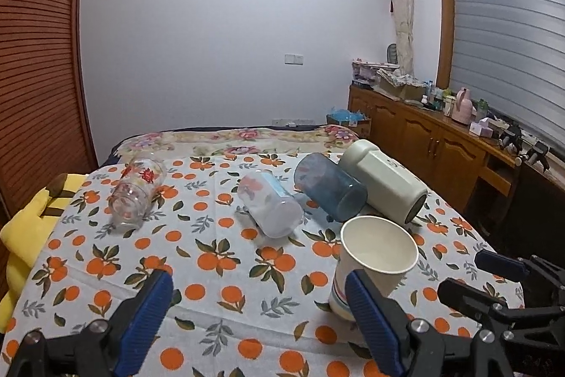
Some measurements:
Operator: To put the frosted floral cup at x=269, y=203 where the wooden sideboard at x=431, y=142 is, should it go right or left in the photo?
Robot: Right
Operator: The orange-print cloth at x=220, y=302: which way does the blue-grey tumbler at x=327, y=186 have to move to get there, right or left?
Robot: Left
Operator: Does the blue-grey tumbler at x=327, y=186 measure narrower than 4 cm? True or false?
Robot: False
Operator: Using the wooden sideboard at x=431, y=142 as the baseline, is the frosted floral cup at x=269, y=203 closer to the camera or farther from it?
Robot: Closer
